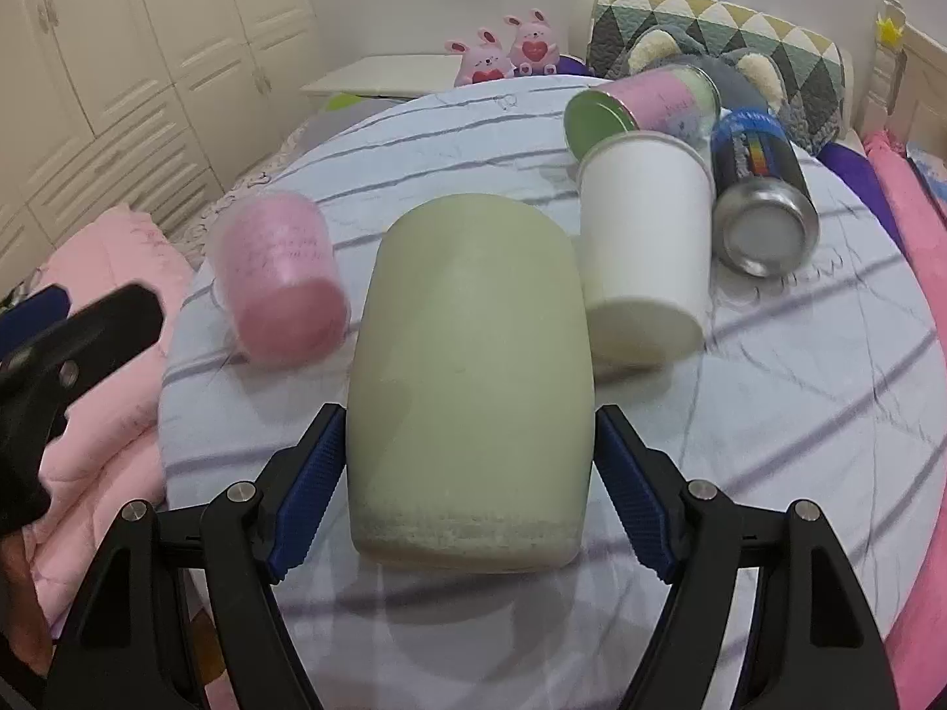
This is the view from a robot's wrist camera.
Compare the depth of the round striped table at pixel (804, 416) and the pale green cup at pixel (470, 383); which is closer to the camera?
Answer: the pale green cup
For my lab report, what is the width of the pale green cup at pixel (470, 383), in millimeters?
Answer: approximately 68 mm
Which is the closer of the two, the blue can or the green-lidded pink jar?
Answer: the blue can
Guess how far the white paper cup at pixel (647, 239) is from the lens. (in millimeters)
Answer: approximately 138 mm
